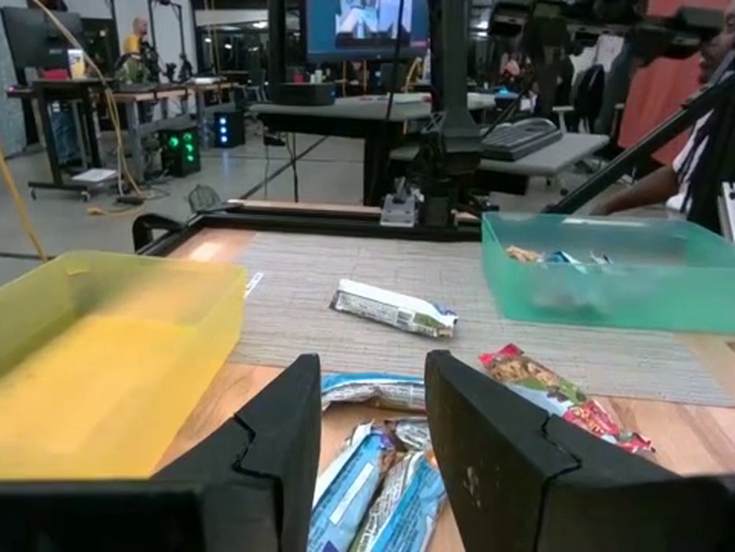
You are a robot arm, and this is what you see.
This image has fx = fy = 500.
| depth reading for point (473, 221) (cm) | 77.5 |
| depth at point (717, 94) (cm) | 65.5 |
| point (258, 216) z distance from camera (cm) | 78.0 |
| camera distance difference point (607, 354) vs point (594, 397) (cm) | 6.4 |
| 3D dist point (186, 48) to point (594, 397) (cm) | 566.1 |
| point (210, 95) depth estimate (cm) | 561.4 |
